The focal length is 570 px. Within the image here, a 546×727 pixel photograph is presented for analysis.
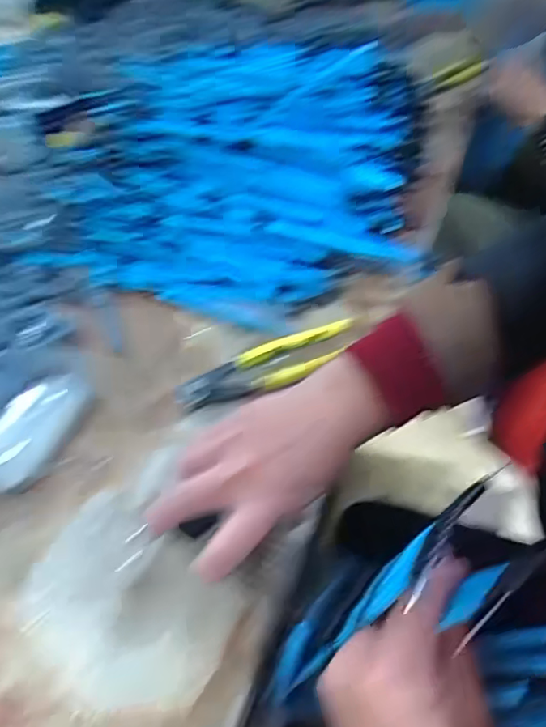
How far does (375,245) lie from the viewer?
0.566 meters

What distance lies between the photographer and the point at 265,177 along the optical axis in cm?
55.9

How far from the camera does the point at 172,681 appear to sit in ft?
1.054

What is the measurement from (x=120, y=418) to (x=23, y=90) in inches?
26.81

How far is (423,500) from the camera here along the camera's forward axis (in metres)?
0.730

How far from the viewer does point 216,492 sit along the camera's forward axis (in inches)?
12.96

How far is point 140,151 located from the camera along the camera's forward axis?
59.9 centimetres

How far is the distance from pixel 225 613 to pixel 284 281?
1.030 feet

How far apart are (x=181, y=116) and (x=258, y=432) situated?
417 millimetres

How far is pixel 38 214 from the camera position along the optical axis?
24.52 inches

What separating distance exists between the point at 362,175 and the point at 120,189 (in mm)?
250

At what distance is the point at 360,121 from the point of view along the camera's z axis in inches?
22.43

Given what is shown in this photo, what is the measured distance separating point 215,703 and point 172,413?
214 millimetres

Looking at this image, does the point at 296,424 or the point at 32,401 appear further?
the point at 32,401

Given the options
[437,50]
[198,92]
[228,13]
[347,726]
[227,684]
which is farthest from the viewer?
[228,13]

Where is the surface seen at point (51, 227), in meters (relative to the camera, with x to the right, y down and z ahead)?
(-0.236, -0.145, 0.611)

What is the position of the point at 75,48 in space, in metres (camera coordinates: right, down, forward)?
(-0.407, -0.649, 1.181)

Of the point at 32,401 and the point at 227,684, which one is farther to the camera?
the point at 32,401

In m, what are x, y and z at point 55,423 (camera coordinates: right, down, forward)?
(-0.170, 0.047, 0.449)

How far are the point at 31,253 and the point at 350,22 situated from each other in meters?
0.838

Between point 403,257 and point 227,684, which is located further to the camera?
point 403,257

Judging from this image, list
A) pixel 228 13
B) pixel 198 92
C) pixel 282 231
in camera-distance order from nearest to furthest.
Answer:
pixel 282 231 < pixel 198 92 < pixel 228 13

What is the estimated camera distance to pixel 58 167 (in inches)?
28.23
